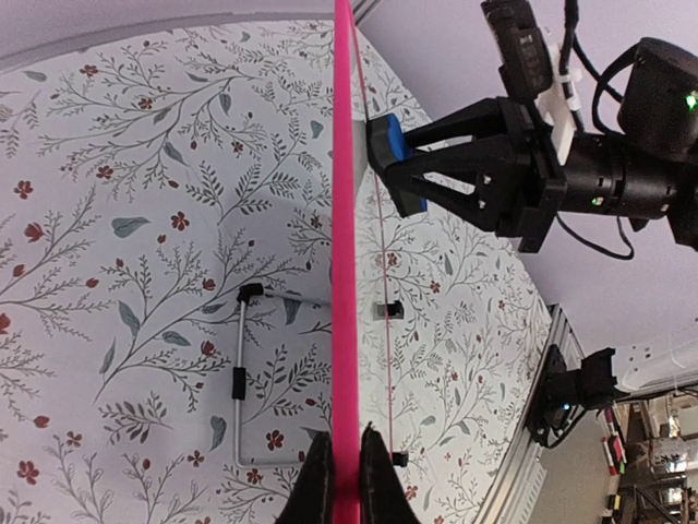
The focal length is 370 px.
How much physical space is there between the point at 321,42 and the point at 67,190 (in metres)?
0.44

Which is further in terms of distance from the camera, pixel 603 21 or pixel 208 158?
pixel 603 21

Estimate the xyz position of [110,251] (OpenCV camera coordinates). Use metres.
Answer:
(-0.183, -0.004, 0.251)

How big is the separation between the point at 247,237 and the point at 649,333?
2.648ft

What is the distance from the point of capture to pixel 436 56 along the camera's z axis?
60.6cm

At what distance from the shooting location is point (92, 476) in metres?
0.18

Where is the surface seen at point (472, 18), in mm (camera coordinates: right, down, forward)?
(221, -416, 531)

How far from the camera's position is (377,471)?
0.235 ft

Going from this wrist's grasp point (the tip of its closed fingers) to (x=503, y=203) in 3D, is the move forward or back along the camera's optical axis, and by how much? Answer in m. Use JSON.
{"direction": "forward", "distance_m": 0.118}

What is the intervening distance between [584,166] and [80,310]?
357 mm

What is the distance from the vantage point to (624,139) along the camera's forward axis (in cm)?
18.8

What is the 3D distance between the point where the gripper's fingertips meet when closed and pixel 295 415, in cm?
22.4

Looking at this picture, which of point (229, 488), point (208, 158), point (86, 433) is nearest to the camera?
point (86, 433)

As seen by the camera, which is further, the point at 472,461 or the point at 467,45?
the point at 467,45

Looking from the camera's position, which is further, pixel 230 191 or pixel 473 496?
pixel 473 496

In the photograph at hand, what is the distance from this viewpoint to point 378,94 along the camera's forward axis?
1.813ft

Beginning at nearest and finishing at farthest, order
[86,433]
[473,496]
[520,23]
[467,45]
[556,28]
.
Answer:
[520,23], [86,433], [473,496], [556,28], [467,45]

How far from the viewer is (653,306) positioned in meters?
0.57

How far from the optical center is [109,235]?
0.835 feet

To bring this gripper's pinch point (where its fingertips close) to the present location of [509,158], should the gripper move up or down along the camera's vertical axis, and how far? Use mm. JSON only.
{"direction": "up", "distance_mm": 106}

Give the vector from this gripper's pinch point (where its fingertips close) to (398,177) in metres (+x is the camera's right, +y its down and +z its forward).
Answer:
(0.033, -0.101, 0.133)

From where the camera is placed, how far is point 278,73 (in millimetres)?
435

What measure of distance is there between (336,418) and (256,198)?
0.30 metres

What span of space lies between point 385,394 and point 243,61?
41.8 cm

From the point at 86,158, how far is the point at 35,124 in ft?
0.21

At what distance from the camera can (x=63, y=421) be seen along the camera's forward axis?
18.8cm

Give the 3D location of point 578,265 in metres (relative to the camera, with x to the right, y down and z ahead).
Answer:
(0.463, 0.017, 0.641)
